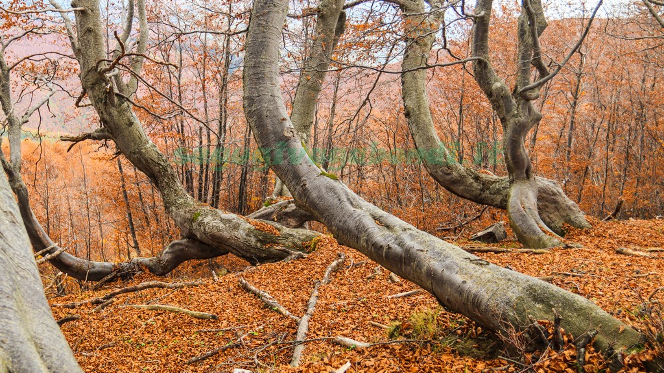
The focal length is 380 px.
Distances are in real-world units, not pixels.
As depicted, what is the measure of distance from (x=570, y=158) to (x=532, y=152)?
4.14 feet

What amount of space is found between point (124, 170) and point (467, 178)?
1248 centimetres

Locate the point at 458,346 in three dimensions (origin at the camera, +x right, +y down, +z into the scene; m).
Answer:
(0.80, 1.02, 2.40)

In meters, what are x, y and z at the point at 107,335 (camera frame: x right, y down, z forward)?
(-2.20, 1.46, 3.71)

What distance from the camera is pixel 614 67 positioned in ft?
40.3

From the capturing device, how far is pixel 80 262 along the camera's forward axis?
21.7ft

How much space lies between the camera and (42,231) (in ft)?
21.3

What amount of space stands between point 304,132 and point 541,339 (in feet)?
18.9

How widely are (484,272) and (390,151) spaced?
31.5 ft

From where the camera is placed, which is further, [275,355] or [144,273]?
[144,273]

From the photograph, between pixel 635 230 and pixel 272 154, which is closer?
pixel 272 154

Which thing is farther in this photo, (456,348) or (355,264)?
(355,264)

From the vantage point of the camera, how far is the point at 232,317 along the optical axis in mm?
3809

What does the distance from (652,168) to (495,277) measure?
1307 centimetres

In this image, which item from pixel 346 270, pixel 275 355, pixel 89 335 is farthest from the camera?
pixel 346 270

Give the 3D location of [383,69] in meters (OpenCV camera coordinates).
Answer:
(0.68, -1.55, 5.02)

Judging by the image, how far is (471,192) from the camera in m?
7.24

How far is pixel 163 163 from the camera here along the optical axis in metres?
6.16

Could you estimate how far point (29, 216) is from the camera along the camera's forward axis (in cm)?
634

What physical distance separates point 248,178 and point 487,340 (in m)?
12.0

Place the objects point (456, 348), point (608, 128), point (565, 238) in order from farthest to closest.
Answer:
1. point (608, 128)
2. point (565, 238)
3. point (456, 348)

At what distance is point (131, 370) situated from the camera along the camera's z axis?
3.01 meters

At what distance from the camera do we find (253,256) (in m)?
6.02
